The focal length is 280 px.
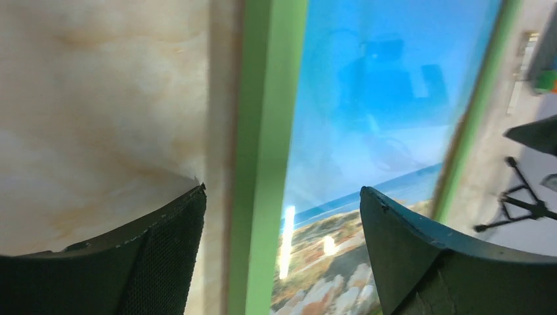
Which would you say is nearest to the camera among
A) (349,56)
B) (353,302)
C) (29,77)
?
(29,77)

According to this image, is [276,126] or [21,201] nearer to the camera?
[21,201]

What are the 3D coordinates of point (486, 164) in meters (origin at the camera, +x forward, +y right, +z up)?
(0.508, 0.368, -0.012)

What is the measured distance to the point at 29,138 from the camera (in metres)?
0.10

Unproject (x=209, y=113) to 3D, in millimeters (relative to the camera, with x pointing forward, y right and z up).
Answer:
(140, -37, 22)

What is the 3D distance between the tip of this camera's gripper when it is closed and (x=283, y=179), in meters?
0.01

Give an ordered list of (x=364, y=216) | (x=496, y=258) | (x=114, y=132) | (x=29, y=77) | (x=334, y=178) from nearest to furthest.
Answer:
(x=496, y=258), (x=29, y=77), (x=114, y=132), (x=364, y=216), (x=334, y=178)

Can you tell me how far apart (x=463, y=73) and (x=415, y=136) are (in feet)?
0.33

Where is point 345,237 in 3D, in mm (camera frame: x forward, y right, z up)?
(267, 59, -76)

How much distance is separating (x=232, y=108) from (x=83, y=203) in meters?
0.08

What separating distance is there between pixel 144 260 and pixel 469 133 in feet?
1.37

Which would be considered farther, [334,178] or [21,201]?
[334,178]

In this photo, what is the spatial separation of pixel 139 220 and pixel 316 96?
12.5 cm

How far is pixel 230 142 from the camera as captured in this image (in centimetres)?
15.3

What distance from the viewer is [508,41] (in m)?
0.37

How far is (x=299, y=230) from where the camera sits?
0.709 ft

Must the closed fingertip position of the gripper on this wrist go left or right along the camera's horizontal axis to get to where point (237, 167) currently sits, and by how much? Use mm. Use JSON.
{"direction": "left", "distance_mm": 25}

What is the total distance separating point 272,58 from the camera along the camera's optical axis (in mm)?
131

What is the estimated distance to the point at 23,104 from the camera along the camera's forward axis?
96 millimetres

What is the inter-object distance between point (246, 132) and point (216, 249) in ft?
0.25

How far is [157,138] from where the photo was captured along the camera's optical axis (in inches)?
5.04

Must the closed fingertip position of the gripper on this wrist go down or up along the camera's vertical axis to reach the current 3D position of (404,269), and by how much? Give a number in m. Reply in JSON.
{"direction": "down", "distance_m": 0.018}

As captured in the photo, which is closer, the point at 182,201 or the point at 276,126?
the point at 182,201

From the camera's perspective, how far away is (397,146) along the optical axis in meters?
0.27

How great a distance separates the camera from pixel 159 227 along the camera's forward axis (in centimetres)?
9.4

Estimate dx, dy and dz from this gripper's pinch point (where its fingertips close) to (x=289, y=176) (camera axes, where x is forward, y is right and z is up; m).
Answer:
(0.040, 0.004, 0.007)
